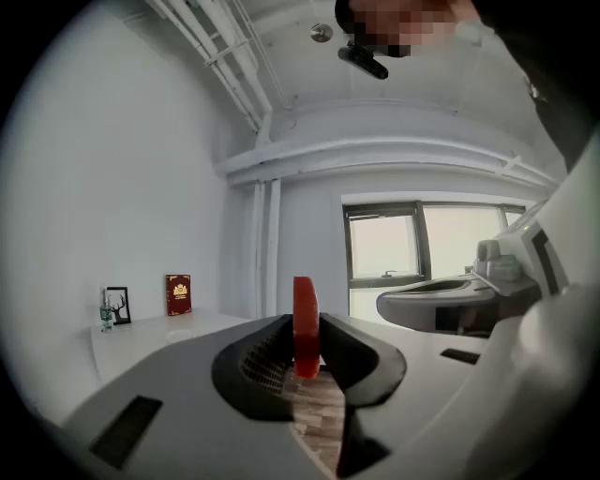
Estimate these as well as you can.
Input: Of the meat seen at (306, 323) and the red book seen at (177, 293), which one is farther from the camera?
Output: The red book
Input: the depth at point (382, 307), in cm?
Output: 11.2 centimeters
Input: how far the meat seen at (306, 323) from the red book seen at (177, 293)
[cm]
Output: 108.6 centimeters
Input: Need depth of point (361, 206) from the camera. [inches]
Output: 58.5 inches
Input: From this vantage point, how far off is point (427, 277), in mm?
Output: 1156 millimeters
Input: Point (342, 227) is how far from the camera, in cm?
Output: 125.1 centimeters
